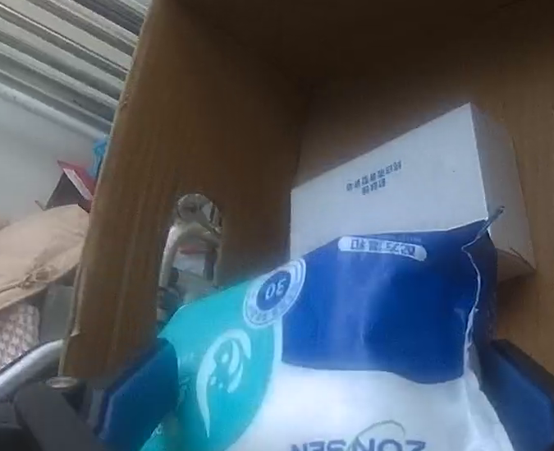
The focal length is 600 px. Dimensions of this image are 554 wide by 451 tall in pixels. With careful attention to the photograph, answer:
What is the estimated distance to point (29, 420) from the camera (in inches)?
3.29

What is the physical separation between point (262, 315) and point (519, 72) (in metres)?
0.204

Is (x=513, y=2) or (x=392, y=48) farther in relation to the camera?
(x=392, y=48)

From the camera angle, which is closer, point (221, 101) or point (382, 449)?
point (382, 449)

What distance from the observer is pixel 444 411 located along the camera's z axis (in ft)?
0.352

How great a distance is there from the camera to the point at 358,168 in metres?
0.282

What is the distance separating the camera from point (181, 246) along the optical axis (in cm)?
31.8

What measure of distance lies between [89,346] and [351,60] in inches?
8.56

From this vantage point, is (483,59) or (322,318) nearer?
(322,318)

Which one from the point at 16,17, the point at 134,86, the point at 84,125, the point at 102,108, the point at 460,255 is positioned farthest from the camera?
the point at 84,125

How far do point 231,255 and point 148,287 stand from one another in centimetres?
5.9

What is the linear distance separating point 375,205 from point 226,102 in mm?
128

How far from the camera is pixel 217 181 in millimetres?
340

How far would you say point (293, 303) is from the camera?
0.419 feet

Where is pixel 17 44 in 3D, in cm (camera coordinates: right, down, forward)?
(-55.9, -38.0, 119.1)

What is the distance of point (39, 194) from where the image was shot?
1614 millimetres

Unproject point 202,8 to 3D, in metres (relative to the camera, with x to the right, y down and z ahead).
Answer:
(-0.043, -0.121, 0.330)

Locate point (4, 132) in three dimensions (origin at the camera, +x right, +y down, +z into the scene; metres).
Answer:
(-0.768, -0.255, 1.594)

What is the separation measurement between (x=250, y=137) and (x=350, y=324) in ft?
0.835

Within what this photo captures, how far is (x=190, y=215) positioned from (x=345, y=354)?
0.220 m

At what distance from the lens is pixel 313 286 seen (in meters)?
0.127

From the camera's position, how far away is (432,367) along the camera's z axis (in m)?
0.112

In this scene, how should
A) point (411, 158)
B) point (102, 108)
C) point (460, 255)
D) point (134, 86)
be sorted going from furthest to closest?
1. point (102, 108)
2. point (134, 86)
3. point (411, 158)
4. point (460, 255)
